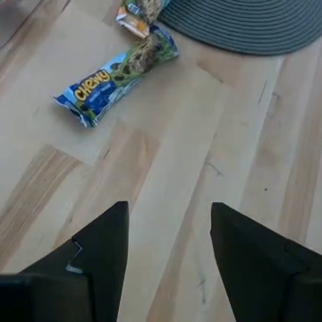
> Starting from the current fingertip position, how should the arm move in the gripper frame to reach the blue bar near x=115, y=77? Reply in plain English.
Along the gripper's own axes, the blue bar near x=115, y=77 is offset from the fingertips by 3.4cm left, 4.1cm up and 15.6cm forward.
